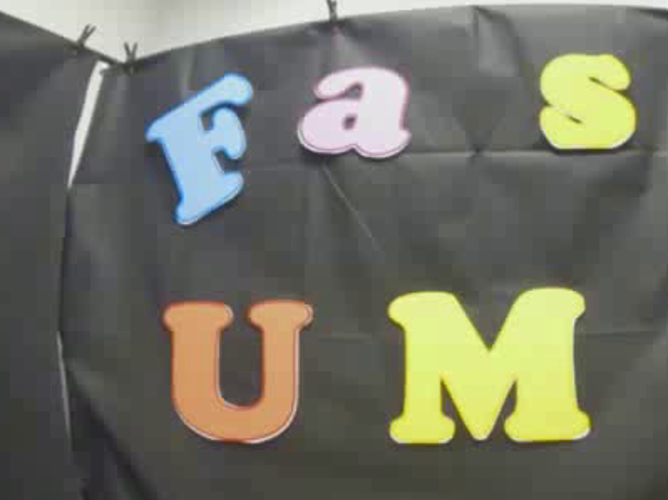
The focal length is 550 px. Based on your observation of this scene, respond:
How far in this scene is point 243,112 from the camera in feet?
3.92

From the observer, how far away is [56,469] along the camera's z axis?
37.51 inches

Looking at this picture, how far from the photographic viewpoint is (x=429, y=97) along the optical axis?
3.582 ft

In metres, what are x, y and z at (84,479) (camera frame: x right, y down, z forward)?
(-0.611, 0.550, 1.034)

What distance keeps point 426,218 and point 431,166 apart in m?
0.12

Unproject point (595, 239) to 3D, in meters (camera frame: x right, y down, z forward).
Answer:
(0.482, -0.030, 0.916)

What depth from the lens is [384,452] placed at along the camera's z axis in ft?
2.98

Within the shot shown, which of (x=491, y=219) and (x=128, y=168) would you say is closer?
(x=491, y=219)

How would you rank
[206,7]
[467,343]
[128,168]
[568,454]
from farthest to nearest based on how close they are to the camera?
1. [206,7]
2. [128,168]
3. [467,343]
4. [568,454]

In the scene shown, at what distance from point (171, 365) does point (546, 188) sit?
85.6 cm

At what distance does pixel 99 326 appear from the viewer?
1.11m

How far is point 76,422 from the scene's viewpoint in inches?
41.94

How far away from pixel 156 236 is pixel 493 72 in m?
0.83

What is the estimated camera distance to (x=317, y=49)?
1.20 meters

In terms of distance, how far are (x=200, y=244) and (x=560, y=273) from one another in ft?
2.41

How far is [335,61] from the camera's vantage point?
46.32 inches

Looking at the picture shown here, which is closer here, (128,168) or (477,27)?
(477,27)

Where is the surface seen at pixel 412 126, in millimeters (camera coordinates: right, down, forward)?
(153, -295, 1087)

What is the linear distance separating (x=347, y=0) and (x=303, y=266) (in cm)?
82.3

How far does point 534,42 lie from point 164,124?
0.87m

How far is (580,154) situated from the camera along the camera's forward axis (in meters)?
0.97

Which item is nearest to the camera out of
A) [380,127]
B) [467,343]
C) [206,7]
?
[467,343]
